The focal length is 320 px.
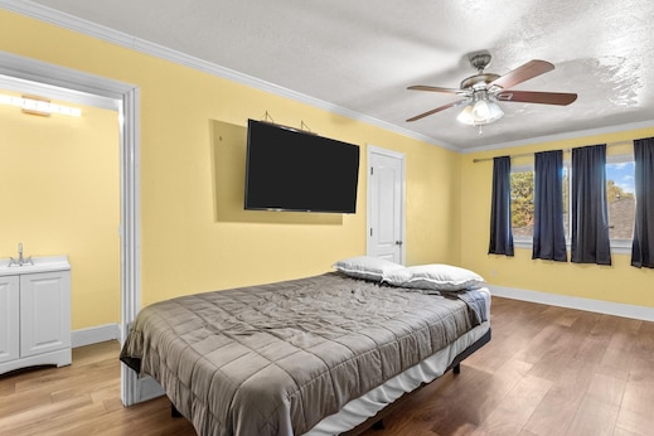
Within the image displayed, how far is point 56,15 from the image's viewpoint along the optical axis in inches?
82.3

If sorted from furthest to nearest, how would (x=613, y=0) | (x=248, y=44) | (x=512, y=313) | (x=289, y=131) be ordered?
(x=512, y=313)
(x=289, y=131)
(x=248, y=44)
(x=613, y=0)

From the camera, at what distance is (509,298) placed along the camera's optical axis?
4.93 metres

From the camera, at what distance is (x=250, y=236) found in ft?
9.80

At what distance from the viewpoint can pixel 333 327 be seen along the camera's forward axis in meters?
1.76

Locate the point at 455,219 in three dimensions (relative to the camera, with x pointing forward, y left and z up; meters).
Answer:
(5.44, -2.26, -0.03)

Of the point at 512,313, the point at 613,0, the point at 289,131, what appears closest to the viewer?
the point at 613,0

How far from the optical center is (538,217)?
454 cm

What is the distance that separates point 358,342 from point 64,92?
2705mm

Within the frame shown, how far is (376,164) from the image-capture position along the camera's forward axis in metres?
4.08

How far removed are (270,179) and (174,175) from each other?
2.46ft

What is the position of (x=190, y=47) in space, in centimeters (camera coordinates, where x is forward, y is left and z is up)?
(244, 99, 125)

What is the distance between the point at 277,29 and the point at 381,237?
8.90 feet

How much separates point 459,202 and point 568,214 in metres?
1.65

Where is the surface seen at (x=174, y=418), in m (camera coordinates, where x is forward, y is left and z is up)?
(2.14, 0.96, -1.28)

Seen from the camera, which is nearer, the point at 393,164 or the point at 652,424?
the point at 652,424

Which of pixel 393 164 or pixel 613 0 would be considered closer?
pixel 613 0

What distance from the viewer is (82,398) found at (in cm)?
241

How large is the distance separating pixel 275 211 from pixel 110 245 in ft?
6.32

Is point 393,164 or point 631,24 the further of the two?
point 393,164

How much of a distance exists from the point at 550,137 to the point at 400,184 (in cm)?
239

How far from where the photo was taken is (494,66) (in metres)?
2.46

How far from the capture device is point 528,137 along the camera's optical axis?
4.64m
